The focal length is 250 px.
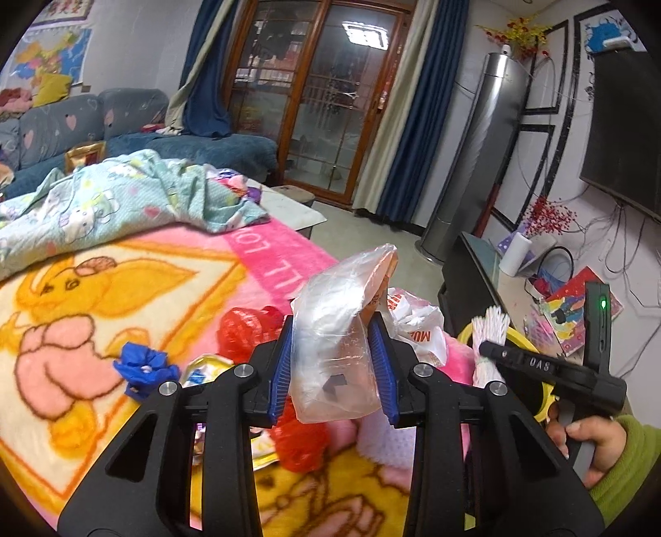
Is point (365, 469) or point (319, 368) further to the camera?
point (365, 469)

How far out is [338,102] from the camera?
208.7 cm

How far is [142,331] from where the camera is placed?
0.719 ft

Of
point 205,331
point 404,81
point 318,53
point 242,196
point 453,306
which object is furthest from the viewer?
point 318,53

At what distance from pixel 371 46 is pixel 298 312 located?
2650mm

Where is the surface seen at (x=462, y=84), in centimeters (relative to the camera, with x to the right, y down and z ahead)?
(111.9, -151.5, 153.4)

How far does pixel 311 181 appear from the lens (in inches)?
100.22

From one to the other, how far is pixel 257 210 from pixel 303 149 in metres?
2.174

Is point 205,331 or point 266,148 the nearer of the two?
point 205,331

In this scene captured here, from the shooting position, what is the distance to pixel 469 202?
167.0 centimetres

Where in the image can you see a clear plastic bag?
(335, 343)

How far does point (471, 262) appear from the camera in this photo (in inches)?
42.92

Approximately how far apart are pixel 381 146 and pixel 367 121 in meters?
0.378

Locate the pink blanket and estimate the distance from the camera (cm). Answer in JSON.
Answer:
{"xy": [124, 289], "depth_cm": 25.4}

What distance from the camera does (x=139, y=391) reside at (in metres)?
0.147

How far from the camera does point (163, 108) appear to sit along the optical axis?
1969mm

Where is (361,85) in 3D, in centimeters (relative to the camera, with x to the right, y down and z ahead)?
(29.4, -167.2, 195.4)

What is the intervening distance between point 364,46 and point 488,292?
2349 millimetres

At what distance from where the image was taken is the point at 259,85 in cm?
209.6
